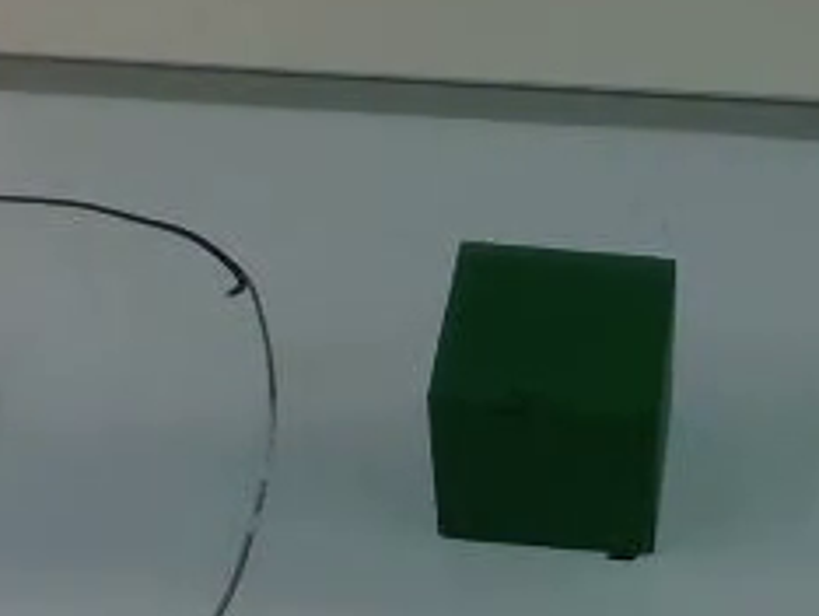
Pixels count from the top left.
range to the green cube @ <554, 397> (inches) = 17.7
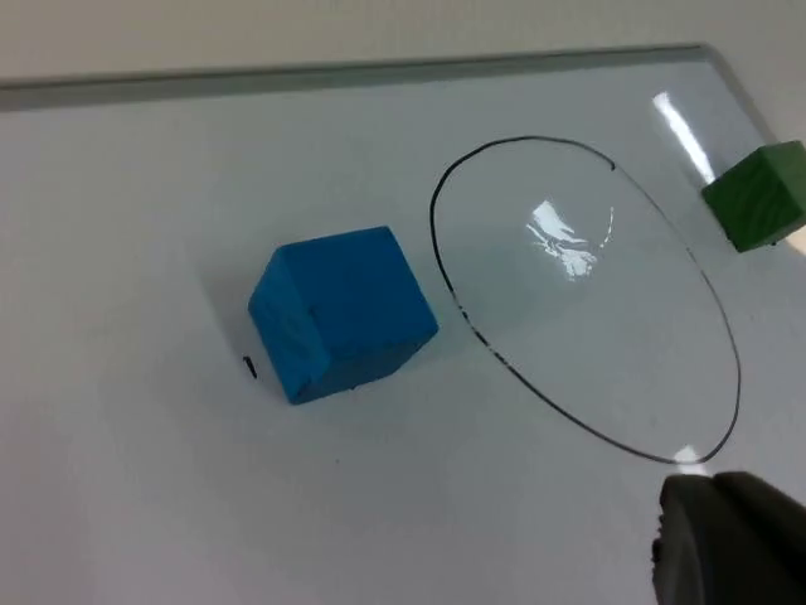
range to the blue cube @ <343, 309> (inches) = 11.1
